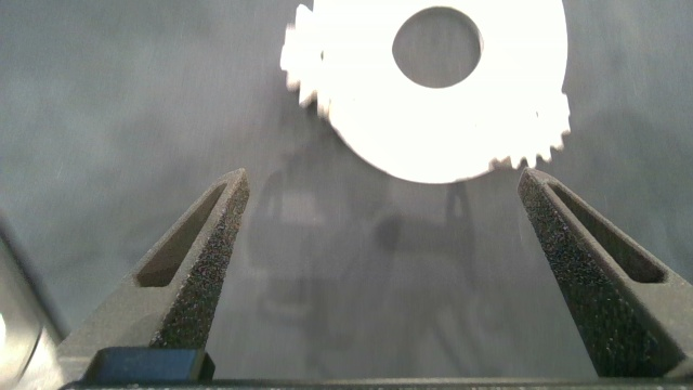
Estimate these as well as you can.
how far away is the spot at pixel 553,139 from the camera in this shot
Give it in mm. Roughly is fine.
The camera is separated from the spot at pixel 553,139 by 187 millimetres.
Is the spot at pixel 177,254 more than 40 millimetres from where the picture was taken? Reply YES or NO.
YES
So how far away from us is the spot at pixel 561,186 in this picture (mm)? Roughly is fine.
From the viewpoint of this photo, the spot at pixel 561,186 is 109 millimetres away.
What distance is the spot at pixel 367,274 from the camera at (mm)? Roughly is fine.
Looking through the camera, the spot at pixel 367,274 is about 207 millimetres away.
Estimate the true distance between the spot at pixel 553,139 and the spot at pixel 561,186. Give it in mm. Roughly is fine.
Taking depth into account, the spot at pixel 553,139 and the spot at pixel 561,186 are 94 millimetres apart.
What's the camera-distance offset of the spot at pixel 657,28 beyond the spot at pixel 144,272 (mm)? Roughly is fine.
The spot at pixel 657,28 is farther from the camera than the spot at pixel 144,272 by 111 millimetres.
